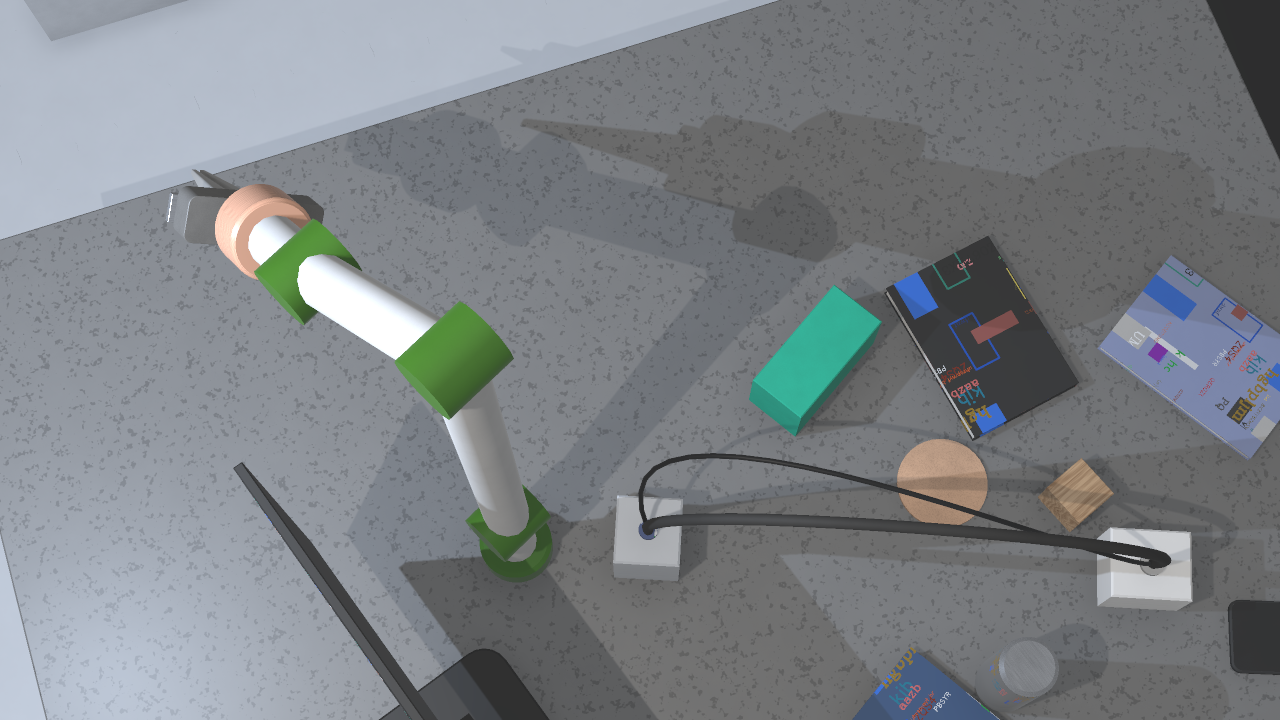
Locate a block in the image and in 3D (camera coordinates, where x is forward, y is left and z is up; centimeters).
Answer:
(814, 360), at (183.9, -16.6, 0.0)

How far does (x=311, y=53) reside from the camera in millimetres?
3038

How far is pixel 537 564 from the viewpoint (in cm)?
182.4

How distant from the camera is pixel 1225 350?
1909mm

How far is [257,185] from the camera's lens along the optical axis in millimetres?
1458

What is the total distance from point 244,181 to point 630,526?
0.55 meters

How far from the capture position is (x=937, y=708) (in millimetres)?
1804

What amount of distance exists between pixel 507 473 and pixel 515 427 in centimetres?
39.4

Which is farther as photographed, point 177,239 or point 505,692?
point 177,239

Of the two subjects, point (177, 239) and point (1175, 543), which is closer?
point (1175, 543)

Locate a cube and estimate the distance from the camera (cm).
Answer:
(1075, 495), 183.2 cm

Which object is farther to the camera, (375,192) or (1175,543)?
(375,192)

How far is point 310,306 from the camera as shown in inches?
53.99

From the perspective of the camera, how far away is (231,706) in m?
1.82

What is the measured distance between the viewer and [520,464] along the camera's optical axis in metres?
1.89

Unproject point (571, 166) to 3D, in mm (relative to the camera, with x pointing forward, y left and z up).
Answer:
(1974, 70, 197)

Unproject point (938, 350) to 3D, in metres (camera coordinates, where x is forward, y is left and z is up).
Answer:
(1.903, -0.294, 0.009)

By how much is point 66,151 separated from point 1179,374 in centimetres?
181.9

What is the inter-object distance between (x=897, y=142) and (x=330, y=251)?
2.603 ft
